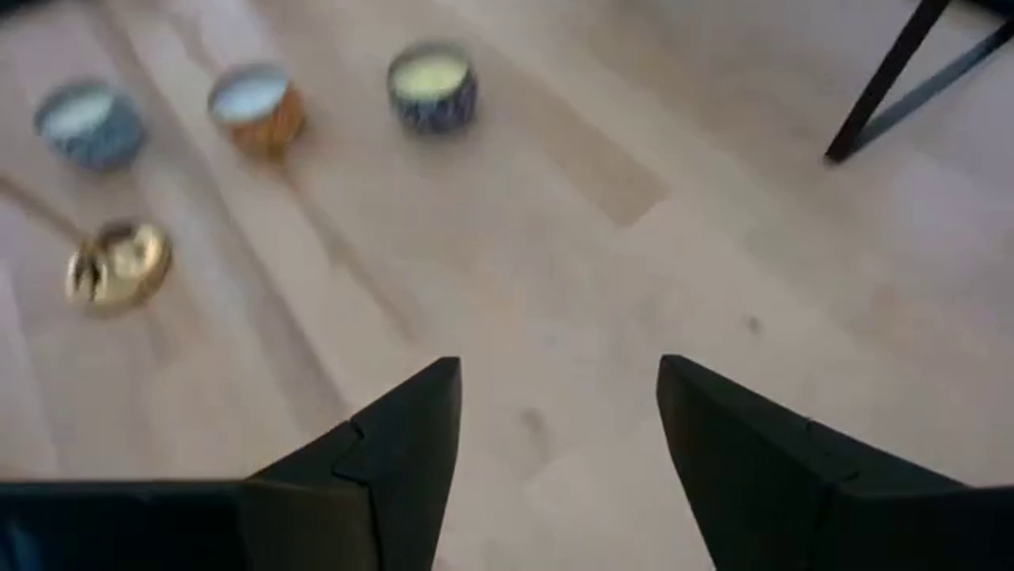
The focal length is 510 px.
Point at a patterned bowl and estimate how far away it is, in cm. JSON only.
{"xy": [255, 102], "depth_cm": 35.2}
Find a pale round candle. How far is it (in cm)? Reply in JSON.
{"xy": [428, 78], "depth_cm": 36.3}
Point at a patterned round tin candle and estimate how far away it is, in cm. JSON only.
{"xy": [89, 126], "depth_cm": 35.0}
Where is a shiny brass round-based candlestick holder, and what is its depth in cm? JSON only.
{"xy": [118, 267], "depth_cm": 32.0}
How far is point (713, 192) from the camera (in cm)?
32.8
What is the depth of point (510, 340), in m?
0.289
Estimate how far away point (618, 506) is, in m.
0.243
